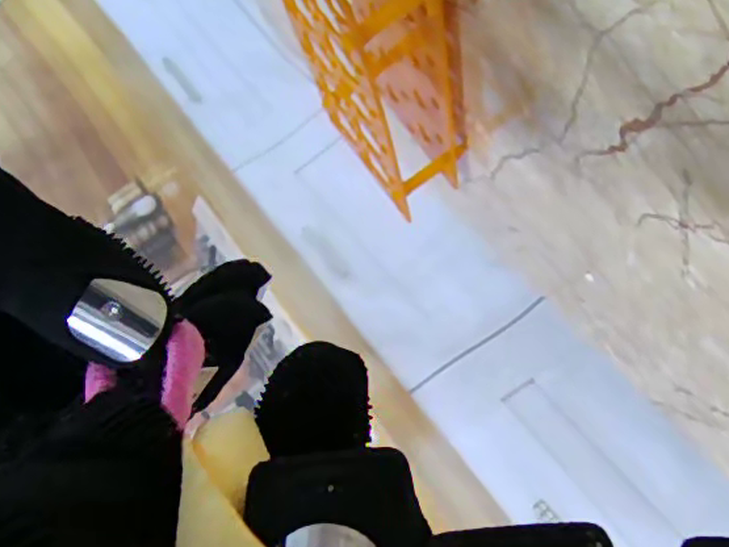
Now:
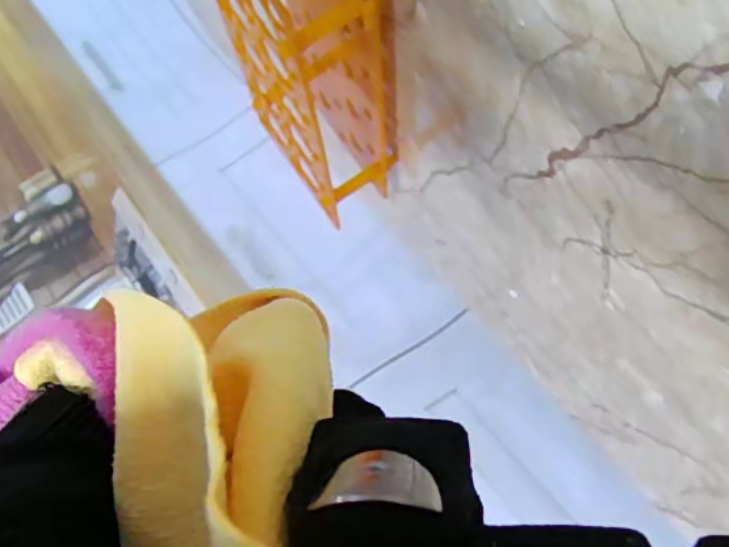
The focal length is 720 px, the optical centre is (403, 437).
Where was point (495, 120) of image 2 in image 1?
[564, 96]
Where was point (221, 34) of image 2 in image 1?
[292, 39]
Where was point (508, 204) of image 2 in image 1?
[581, 184]
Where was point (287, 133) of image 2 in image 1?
[356, 129]
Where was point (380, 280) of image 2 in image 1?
[453, 272]
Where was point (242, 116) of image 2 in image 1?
[314, 117]
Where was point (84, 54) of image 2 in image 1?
[164, 69]
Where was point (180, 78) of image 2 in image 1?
[254, 85]
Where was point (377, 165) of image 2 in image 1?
[446, 154]
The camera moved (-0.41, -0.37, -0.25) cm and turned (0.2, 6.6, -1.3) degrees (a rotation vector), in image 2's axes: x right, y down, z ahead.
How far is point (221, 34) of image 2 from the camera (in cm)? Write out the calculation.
Match in image 1: (292, 39)
Lens distortion: small
With the camera's turn undone = (292, 39) rotated by (-0.2, -6.6, 1.3) degrees = (215, 29)
Shift in x = 215 - 221 = -6 px, too small to triangulate
Depth: about 75.4 cm
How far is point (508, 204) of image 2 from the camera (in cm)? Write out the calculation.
Match in image 1: (581, 184)
Lens distortion: small
With the camera's turn undone = (581, 184) rotated by (-0.2, -6.6, 1.3) degrees = (500, 195)
Shift in y = 195 - 204 = -9 px, too small to triangulate
Depth: about 35.0 cm
